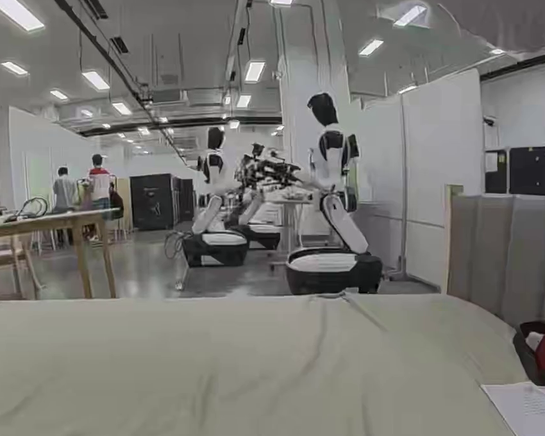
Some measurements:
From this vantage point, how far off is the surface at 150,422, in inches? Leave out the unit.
16.9
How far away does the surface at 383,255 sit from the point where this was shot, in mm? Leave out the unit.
3734
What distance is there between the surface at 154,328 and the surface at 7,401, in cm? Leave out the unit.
42.4
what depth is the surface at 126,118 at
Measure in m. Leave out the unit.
8.041
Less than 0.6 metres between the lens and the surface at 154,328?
no
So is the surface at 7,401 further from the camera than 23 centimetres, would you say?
yes
